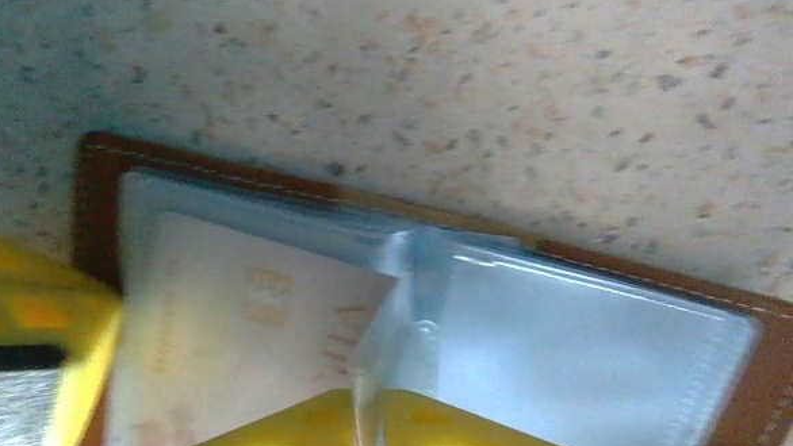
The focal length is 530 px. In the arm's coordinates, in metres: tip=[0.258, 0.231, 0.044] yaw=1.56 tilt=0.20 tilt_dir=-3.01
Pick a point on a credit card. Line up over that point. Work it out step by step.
Credit card: pixel (240, 320)
Where the gripper would land: (371, 374)
Offset right in the image ≈ -0.027 m
Offset up in the image ≈ 0.009 m
Image right, in the arm's axes = (cos(yaw), sin(yaw)) = (cos(1.56), sin(1.56)) = (0.011, 1.000)
Image up, in the arm's axes = (-sin(yaw), cos(yaw)) = (-1.000, 0.011)
Move = offset right × image right + offset up × image up = -0.027 × (0.011, 1.000) + 0.009 × (-1.000, 0.011) = (-0.009, -0.027) m
Goal = tip + move = (0.258, 0.231) + (-0.009, -0.027) = (0.249, 0.204) m
Length of the move = √((-0.009)² + (-0.027)²) = 0.028 m
Already lined up (within 0.02 m)? 0.028 ≥ 0.02, so no
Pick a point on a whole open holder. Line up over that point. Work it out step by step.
Whole open holder: pixel (739, 430)
Where the gripper would land: (371, 374)
Offset right in the image ≈ 0.087 m
Offset up in the image ≈ -0.024 m
Image right, in the arm's axes = (cos(yaw), sin(yaw)) = (cos(1.56), sin(1.56)) = (0.011, 1.000)
Image up, in the arm's axes = (-sin(yaw), cos(yaw)) = (-1.000, 0.011)
Move = offset right × image right + offset up × image up = 0.087 × (0.011, 1.000) + (-0.024) × (-1.000, 0.011) = (0.025, 0.087) m
Goal = tip + move = (0.258, 0.231) + (0.025, 0.087) = (0.283, 0.318) m
Length of the move = √(0.025² + 0.087²) = 0.091 m
Already lined up (within 0.02 m)? 0.091 ≥ 0.02, so no
